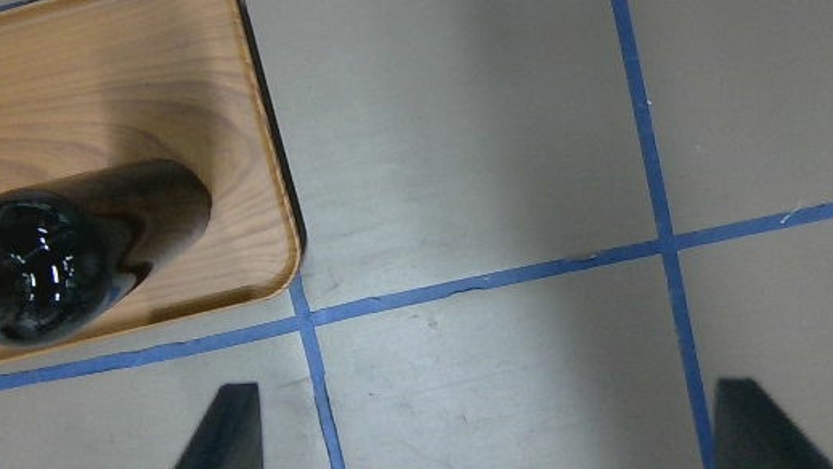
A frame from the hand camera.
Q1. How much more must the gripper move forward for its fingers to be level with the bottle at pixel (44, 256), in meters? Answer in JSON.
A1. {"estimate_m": 0.155}

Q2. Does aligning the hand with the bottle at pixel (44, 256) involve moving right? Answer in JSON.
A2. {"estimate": false}

